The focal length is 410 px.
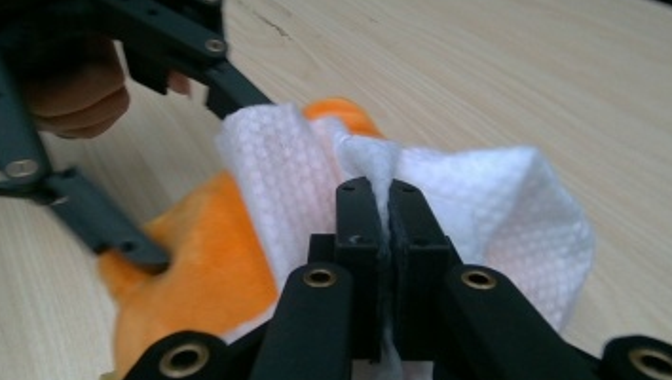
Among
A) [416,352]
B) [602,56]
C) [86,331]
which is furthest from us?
[602,56]

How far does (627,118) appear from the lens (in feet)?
0.951

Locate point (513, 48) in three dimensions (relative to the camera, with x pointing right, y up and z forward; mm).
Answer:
(152, 121, 351)

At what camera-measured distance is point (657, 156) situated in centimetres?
26.5

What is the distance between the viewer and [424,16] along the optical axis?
387mm

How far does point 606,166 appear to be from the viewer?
25.9cm

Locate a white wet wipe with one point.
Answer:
(490, 209)

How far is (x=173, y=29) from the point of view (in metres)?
0.138

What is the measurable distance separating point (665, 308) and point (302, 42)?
30.5 cm

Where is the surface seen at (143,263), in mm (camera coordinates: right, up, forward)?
(-45, -17, 96)

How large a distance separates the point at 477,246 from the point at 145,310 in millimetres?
81

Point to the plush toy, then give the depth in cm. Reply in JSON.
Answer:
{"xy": [207, 259], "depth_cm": 9.9}

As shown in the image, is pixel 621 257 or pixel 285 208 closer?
pixel 285 208

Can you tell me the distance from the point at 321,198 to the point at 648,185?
24.1cm

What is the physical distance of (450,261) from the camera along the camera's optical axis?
0.238ft

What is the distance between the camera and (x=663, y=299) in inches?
7.86

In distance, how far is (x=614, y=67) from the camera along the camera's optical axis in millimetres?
333

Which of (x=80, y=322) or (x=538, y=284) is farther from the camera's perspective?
(x=80, y=322)

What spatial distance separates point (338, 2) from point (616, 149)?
27.7 centimetres
